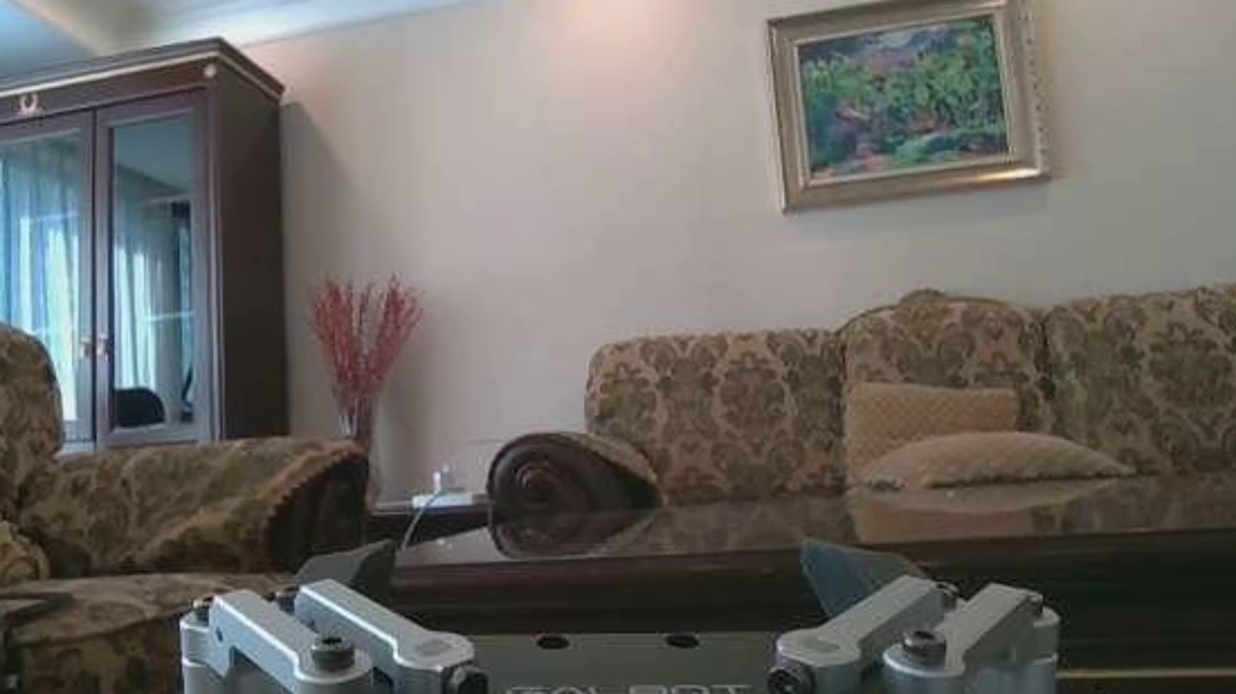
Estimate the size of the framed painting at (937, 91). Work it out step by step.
Physical size ~ 77.4 cm
Opposite edges: (776, 111), (1035, 80)
Apparent size = sqrt((1035 - 776)**2 + (111 - 80)**2) = 261 px
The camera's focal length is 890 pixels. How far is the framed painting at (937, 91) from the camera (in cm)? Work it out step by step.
Depth = focal length * physical size / apparent size = 890 * 77.4 / 261 = 263.9 cm
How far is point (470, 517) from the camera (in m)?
2.09
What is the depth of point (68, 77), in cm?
299.0
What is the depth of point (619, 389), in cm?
259.2
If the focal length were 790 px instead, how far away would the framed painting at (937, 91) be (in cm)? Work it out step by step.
Depth = focal length * physical size / apparent size = 790 * 77.4 / 261 = 234.3 cm
